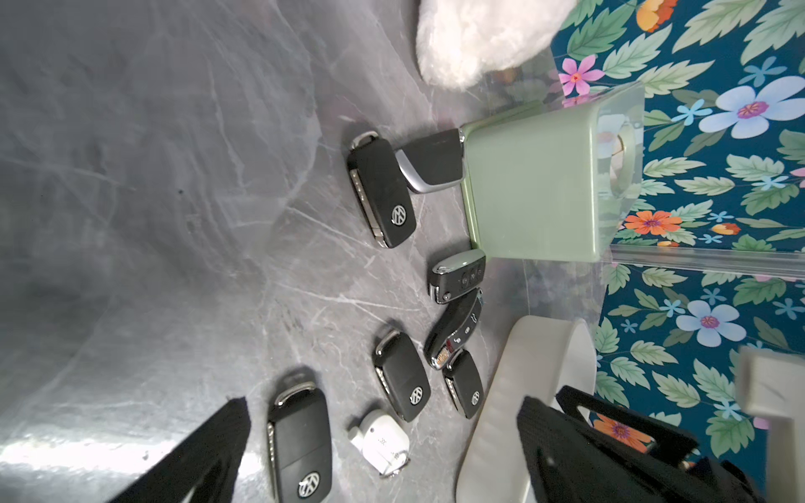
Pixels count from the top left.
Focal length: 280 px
Do we move right or left to line up with the black car key at pixel (300,447)? Reply in plain English.
Hmm, left.
How much do the fingers need to go left or right to get in line with the little white fob in centimetres? Reply in plain English.
From here, 0.5 cm to the left.
Is the black car key at pixel (300,447) beyond where the jaws end up after a 4 cm advance along their pointing direction?
no
in my own camera frame should I move up or down so I'm pointing straight at the little white fob
Reply in plain English.
Down, in its own frame.
Would a 2.7 cm advance of the TCP along its approach vector fall short of the little white fob?
yes
